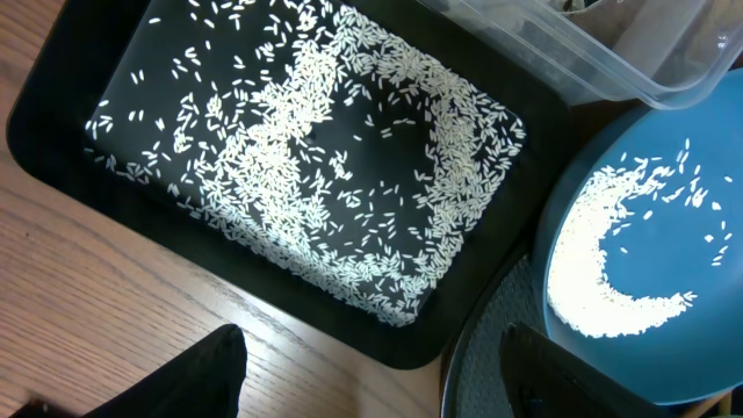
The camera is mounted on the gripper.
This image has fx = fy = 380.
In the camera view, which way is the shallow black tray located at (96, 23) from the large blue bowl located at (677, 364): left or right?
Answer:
Left
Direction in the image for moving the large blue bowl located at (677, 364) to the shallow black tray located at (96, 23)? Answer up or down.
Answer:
Up
